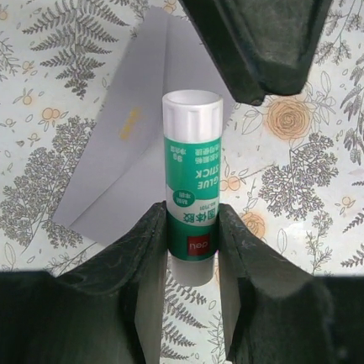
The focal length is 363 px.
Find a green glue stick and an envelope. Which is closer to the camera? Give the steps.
Green glue stick: pixel (192, 171), depth ≈ 12.4 cm
Envelope: pixel (126, 154), depth ≈ 33.0 cm
Compare the depths: 12.4 < 33.0
Answer: green glue stick
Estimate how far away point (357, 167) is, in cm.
32.6
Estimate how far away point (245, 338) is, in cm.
7.0
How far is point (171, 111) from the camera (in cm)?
11.8
